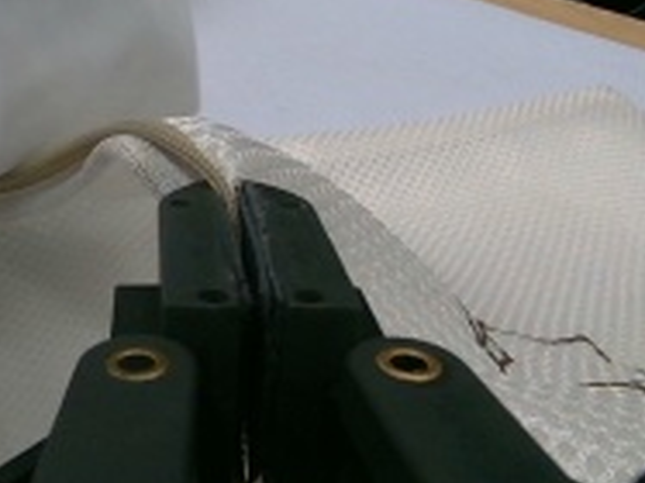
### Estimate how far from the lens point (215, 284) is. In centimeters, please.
8.3 centimeters

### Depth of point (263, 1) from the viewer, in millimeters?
418 millimeters

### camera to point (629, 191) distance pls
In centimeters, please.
31.6 centimeters

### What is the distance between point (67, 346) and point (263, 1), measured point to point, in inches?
10.6 inches

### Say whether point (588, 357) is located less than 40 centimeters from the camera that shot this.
yes

